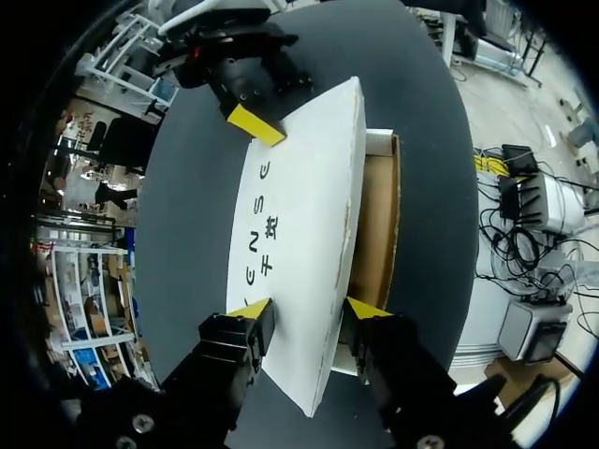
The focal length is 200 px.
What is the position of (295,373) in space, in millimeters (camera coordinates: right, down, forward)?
(-9, 99, 111)

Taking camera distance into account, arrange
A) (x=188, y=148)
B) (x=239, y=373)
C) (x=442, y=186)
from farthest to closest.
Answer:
1. (x=188, y=148)
2. (x=442, y=186)
3. (x=239, y=373)

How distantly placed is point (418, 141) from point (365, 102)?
7.7 centimetres

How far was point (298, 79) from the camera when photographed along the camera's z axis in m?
0.129

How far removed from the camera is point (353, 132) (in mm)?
95

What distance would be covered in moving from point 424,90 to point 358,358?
264 millimetres

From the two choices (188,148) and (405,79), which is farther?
(188,148)

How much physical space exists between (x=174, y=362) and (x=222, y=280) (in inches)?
12.78

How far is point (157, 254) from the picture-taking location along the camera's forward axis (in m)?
0.332

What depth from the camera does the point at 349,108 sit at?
0.313 ft

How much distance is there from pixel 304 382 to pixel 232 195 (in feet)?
0.747

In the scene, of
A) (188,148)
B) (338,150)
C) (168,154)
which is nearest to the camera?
(338,150)

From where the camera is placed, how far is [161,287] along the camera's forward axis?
32.1 cm

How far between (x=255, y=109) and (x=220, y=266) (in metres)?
0.205

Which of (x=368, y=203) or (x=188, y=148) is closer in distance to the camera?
(x=368, y=203)

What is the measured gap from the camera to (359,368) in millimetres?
72

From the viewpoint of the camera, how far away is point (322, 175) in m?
0.107

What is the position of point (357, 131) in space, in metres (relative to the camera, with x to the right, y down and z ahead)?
(0.027, -0.056, 0.098)

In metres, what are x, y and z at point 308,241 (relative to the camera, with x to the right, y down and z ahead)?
(0.000, 0.006, 0.111)

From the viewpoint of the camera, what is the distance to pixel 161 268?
1.056 feet

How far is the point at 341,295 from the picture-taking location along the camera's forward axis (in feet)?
0.353

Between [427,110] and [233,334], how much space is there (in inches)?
9.95
